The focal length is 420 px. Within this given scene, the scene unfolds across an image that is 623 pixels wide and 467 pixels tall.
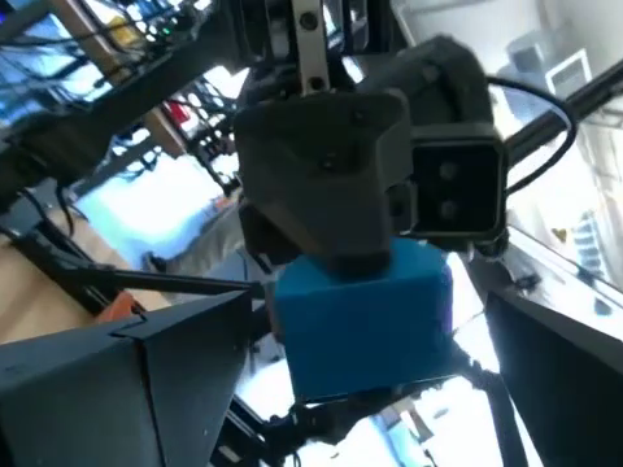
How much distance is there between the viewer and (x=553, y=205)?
3593 mm

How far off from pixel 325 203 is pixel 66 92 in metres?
2.935

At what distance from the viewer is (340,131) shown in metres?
0.140

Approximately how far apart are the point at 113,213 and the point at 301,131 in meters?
3.014

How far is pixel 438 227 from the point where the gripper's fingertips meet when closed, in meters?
0.101

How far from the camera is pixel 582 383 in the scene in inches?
2.74

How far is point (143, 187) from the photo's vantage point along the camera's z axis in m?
3.236

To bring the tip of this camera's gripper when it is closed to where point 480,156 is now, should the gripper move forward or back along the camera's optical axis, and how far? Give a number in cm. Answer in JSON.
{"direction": "forward", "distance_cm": 7.2}

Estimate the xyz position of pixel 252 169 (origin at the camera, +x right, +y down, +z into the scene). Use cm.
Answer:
(-1.9, -2.1, 13.7)

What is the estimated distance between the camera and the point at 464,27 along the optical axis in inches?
139.57

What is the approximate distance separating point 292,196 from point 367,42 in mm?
86

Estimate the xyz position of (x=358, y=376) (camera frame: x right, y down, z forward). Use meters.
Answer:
(0.012, 0.035, 0.100)

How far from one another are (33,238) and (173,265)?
232.5 centimetres

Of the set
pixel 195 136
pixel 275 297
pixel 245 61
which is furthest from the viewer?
pixel 195 136

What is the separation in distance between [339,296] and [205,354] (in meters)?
0.031

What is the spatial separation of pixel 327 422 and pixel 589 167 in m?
3.290

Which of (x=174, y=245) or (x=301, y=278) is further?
(x=174, y=245)

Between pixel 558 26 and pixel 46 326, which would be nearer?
pixel 46 326

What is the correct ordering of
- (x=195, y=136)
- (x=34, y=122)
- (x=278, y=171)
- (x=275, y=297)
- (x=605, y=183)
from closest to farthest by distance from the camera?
1. (x=275, y=297)
2. (x=278, y=171)
3. (x=34, y=122)
4. (x=195, y=136)
5. (x=605, y=183)

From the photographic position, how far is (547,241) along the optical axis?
385.7 centimetres

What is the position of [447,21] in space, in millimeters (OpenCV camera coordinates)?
(1214, -1894, 3691)

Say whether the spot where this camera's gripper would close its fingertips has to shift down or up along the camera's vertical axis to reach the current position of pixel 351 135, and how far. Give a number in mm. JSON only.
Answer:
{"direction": "up", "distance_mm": 53}

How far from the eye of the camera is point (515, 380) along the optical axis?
0.299 ft

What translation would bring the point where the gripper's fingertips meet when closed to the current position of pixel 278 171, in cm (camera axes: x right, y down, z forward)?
(-2.6, -4.0, 2.5)

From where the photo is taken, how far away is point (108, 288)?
605 millimetres

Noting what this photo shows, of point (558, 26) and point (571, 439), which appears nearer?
point (571, 439)

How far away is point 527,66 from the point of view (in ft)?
9.497
